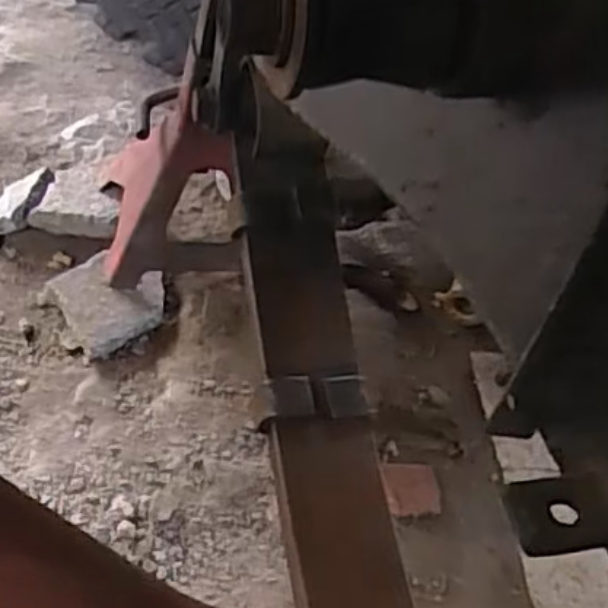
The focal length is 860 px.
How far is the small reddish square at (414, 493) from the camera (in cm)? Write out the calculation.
Endpoints: (384, 490), (441, 491)
Actual size ≈ 5.2 cm
Size in the image = √((441 − 384)² + (491 − 490)²) = 57 px
Distance = focal length × actual size / size in the image = 860 × 5.2 / 57 = 78.5 cm
